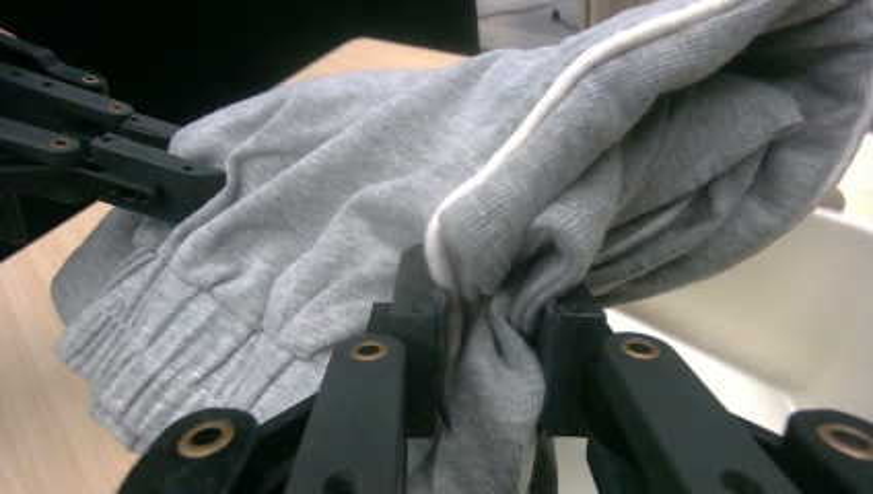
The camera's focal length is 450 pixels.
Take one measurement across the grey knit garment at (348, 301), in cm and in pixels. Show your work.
Actual size ~ 19.5 cm
Endpoints: (71, 364), (822, 194)
Size in pixels = sqrt((822 - 71)**2 + (364 - 194)**2) = 770 px
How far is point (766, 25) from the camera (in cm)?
7.3
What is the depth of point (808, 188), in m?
0.08
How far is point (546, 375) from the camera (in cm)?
7.6
